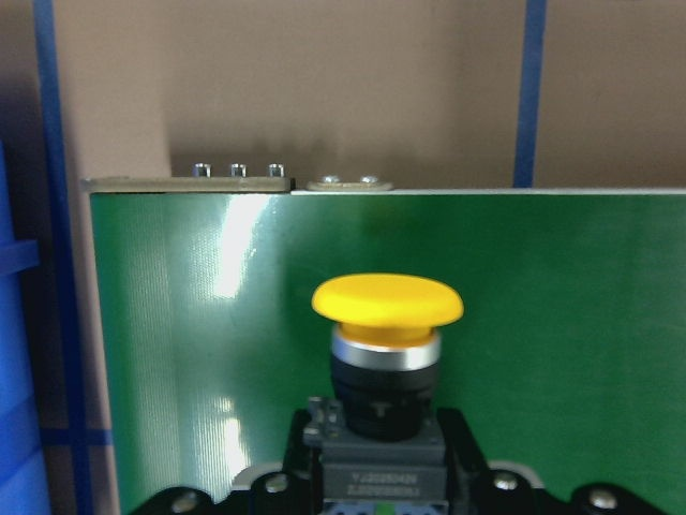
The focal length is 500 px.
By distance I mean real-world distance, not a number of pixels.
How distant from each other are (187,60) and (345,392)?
18.9 cm

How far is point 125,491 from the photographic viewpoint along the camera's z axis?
21.1cm

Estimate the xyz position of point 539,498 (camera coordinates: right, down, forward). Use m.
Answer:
(0.041, 0.050, 0.104)

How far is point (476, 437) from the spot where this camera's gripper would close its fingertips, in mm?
64

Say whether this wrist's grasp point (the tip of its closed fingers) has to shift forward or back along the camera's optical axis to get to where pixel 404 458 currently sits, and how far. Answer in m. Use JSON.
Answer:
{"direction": "back", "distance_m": 0.035}

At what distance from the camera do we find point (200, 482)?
209 mm

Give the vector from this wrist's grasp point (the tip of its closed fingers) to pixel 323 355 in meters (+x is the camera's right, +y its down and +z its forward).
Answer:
(-0.022, -0.019, 0.041)

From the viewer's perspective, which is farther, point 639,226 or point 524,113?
point 524,113

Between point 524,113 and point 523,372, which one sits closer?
point 523,372

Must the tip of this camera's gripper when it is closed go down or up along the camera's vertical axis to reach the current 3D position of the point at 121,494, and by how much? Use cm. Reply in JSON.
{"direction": "down", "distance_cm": 4.2}

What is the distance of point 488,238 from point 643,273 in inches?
2.50

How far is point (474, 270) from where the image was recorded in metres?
0.20

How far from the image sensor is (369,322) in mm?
136

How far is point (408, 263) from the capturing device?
7.65 inches

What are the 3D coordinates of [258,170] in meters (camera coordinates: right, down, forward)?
(-0.044, -0.046, 0.254)

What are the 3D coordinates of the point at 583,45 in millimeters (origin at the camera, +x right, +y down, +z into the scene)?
(117, -105, 244)

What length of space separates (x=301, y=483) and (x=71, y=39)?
9.44 inches

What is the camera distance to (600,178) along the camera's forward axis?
255 mm

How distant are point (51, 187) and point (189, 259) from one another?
116 mm

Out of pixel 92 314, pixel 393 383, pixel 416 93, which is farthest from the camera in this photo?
pixel 92 314

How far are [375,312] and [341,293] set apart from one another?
0.01 metres

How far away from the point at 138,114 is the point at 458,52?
0.16 metres

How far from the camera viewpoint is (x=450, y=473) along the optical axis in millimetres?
124

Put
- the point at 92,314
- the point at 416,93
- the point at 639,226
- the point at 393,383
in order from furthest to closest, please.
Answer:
the point at 92,314 > the point at 416,93 > the point at 639,226 > the point at 393,383

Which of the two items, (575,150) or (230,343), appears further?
(575,150)

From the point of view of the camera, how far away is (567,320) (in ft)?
0.65

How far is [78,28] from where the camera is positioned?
24.2 cm
